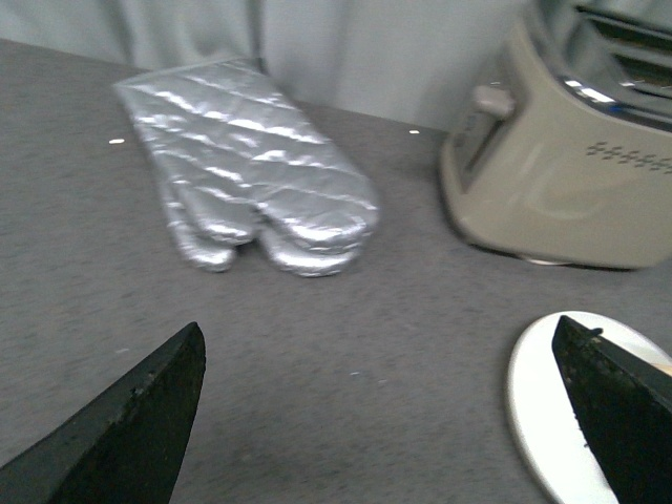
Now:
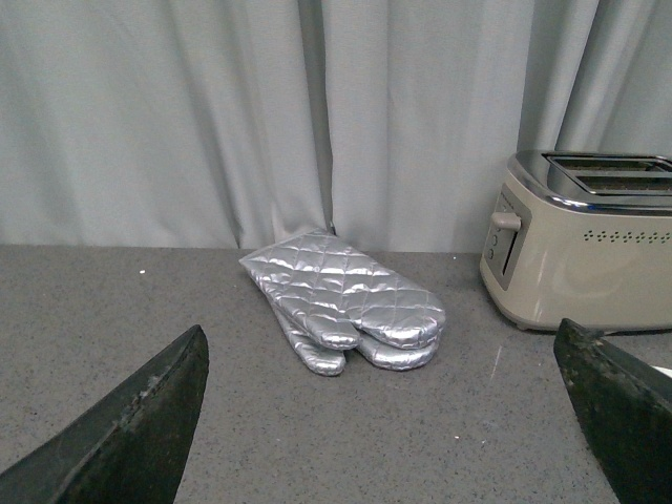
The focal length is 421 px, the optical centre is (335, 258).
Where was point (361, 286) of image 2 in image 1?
[279, 153]
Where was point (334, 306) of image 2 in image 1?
[236, 176]
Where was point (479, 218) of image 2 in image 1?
[459, 86]
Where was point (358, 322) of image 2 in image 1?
[262, 207]
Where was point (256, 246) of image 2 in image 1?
[152, 66]
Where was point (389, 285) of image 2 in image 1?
[316, 158]
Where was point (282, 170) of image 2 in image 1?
out of view
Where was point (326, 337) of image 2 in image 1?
[205, 225]
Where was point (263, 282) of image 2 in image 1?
[141, 125]
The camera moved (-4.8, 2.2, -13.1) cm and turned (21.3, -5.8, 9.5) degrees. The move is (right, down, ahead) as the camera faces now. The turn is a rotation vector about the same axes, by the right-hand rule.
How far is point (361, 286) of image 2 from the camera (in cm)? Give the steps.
In image 1: (279, 153)
Lens distortion: small
With the camera's turn undone = (279, 153) rotated by (-21.3, 5.8, -9.5) degrees = (320, 318)
Parallax in x = 320 - 361 = -41 px
Pixels from centre = 320 - 335 = -15 px
Depth = (focal length × move right - pixels from centre × move ahead) / parallax = (421 × (-4.8) - (-15) × (-13.1)) / (-41) = (-2020.8 - 196.5) / (-41) = -2217.3 / (-41) = 54.1 cm
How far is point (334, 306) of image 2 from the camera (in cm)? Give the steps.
In image 1: (236, 176)
Lens distortion: small
With the camera's turn undone = (236, 176) rotated by (-21.3, 5.8, -9.5) degrees = (281, 348)
Parallax in x = 281 - 334 = -53 px
Pixels from centre = 281 - 335 = -54 px
Depth = (focal length × move right - pixels from centre × move ahead) / parallax = (421 × (-4.8) - (-54) × (-13.1)) / (-53) = (-2020.8 - 707.4) / (-53) = -2728.2 / (-53) = 51.5 cm
